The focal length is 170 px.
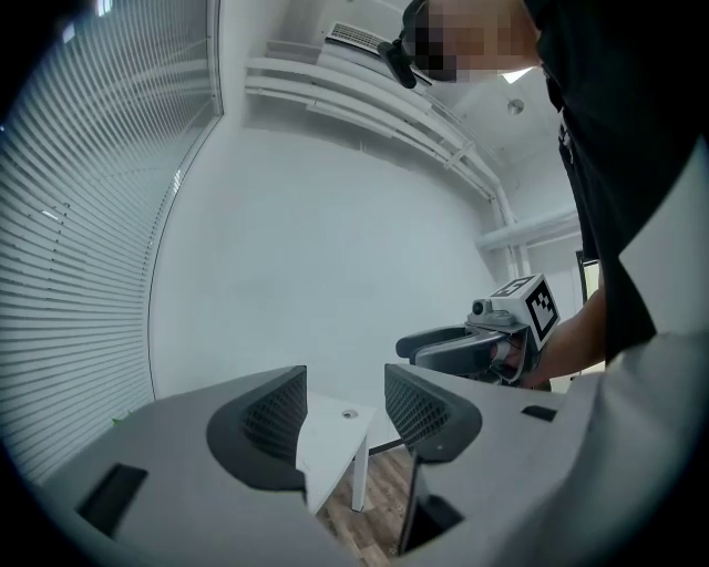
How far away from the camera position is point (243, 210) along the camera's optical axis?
92.1 cm

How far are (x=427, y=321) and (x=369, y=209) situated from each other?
1056 millimetres

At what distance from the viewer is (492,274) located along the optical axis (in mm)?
1938

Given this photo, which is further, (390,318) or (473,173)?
(473,173)

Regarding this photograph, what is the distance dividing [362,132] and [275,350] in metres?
2.15

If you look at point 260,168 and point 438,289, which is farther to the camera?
point 438,289

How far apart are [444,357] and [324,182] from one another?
1374 millimetres

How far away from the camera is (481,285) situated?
1.78 metres

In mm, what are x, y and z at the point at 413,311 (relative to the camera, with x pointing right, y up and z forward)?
(489, -232, 1303)

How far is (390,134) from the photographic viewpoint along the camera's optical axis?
1215 mm

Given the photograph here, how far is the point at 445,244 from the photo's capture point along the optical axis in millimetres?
1595

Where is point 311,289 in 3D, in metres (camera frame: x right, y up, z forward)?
(-0.262, -0.040, 1.029)

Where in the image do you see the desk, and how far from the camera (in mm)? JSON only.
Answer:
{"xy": [331, 437], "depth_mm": 427}

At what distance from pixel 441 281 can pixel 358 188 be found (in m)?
1.13

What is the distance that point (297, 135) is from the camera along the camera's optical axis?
44.74 inches

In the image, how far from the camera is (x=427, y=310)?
53.55 inches

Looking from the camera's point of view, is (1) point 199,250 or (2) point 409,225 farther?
(2) point 409,225

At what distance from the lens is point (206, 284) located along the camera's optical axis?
0.79 meters
